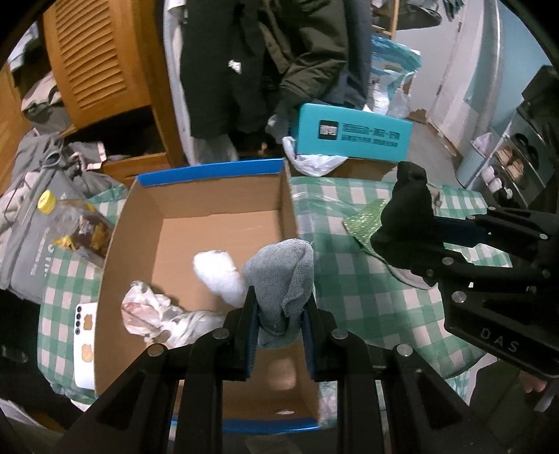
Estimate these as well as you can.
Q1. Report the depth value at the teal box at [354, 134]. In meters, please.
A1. approximately 0.506 m

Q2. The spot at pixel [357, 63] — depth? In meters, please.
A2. approximately 0.396 m

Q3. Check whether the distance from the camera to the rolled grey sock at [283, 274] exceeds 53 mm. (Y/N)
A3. Y

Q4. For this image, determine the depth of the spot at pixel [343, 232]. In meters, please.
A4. approximately 0.351 m

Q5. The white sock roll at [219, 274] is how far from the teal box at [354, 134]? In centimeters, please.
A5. approximately 47.1 cm

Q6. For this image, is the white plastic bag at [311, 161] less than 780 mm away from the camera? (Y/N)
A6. Y

